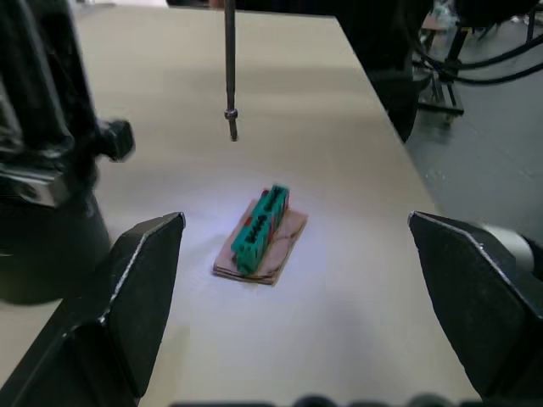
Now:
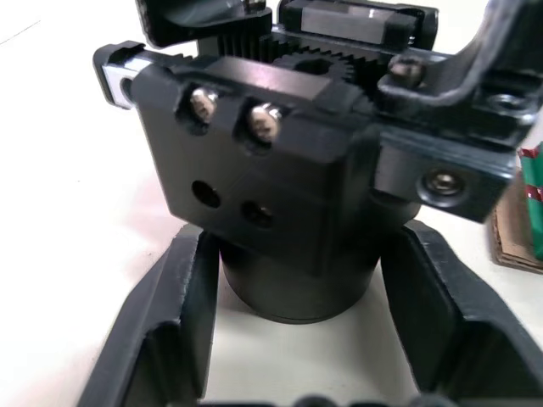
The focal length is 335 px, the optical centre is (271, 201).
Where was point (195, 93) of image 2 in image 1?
out of view
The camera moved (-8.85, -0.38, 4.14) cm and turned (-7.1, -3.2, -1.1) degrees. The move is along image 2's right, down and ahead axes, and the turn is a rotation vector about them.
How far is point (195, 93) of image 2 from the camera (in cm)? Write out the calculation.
In image 1: out of view, so can't triangulate
Estimated depth ≈ 5.2 cm
